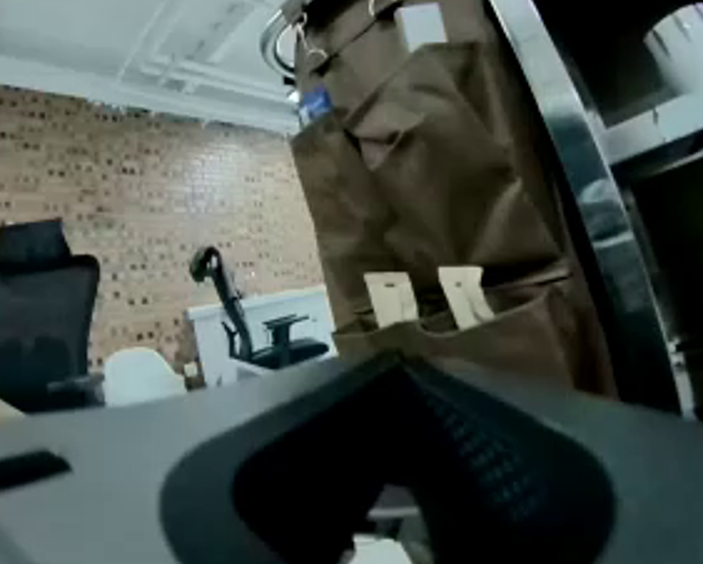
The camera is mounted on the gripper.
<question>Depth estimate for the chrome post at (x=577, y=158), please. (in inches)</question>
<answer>Approx. 7.4 in</answer>
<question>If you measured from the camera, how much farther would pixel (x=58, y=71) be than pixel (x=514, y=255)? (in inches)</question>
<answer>Approx. 71.1 in</answer>
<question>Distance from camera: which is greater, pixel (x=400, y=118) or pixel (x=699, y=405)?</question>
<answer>Pixel (x=699, y=405)</answer>
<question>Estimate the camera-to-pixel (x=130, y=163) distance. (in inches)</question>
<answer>Approx. 97.7 in</answer>
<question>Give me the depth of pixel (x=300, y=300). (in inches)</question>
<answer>Approx. 117.5 in</answer>
